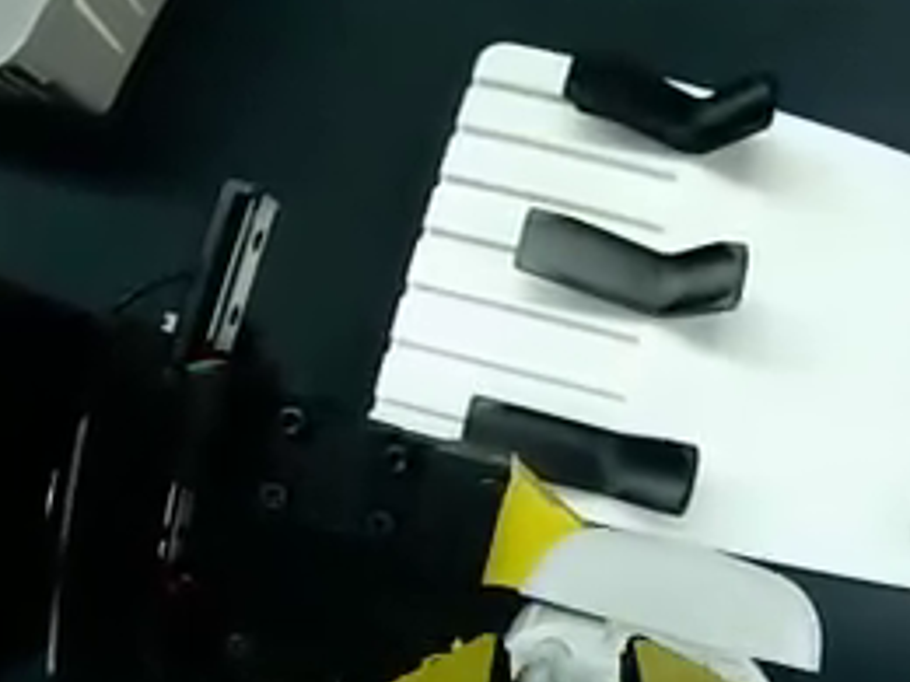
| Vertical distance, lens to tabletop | 24.9 cm. |
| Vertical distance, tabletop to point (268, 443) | 12.4 cm. |
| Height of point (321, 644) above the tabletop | 11.9 cm. |
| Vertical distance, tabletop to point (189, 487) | 12.5 cm. |
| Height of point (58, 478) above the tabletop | 12.9 cm. |
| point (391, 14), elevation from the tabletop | 0.0 cm. |
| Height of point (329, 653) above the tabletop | 11.8 cm. |
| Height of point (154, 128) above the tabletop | 0.0 cm. |
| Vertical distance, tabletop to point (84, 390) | 12.9 cm. |
